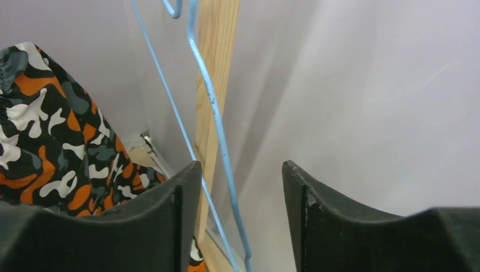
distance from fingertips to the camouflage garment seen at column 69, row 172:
207 millimetres.
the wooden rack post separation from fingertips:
89 millimetres.
